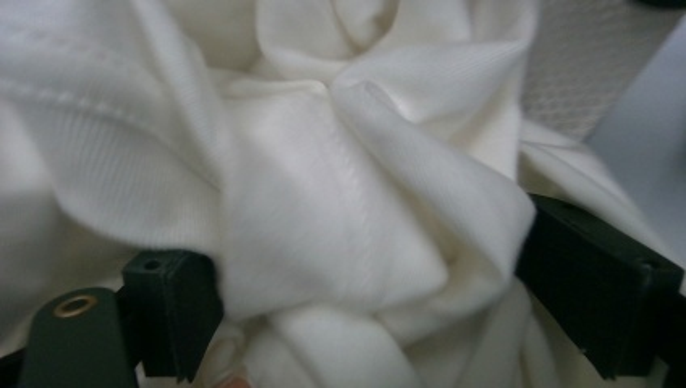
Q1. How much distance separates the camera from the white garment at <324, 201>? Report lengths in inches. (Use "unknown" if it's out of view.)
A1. Around 3.0 inches.

